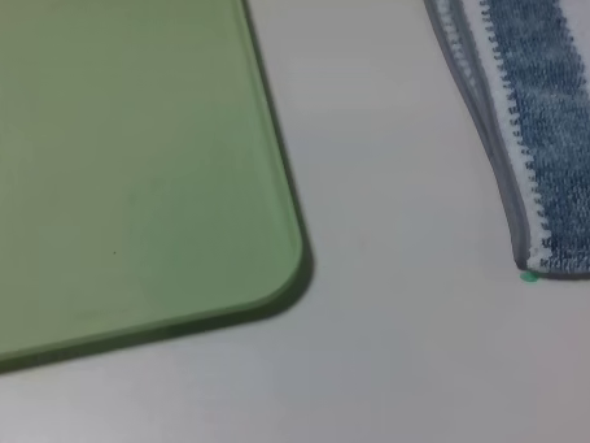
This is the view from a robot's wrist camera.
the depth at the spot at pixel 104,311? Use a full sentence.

Relative to the camera, the spot at pixel 104,311 sits at a depth of 39.8 cm.

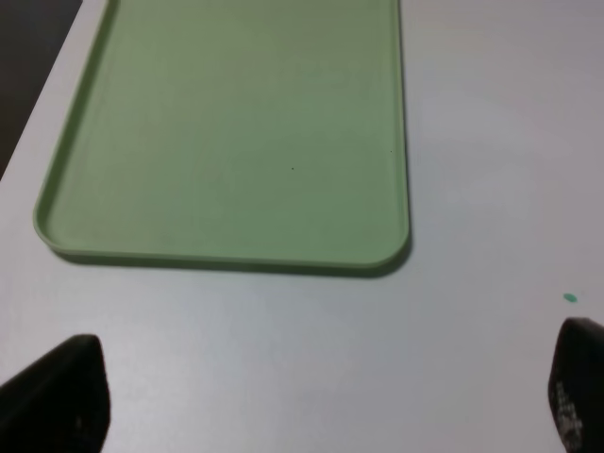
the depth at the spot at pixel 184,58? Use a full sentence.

Relative to the camera, the spot at pixel 184,58 sits at a depth of 50.5 cm.

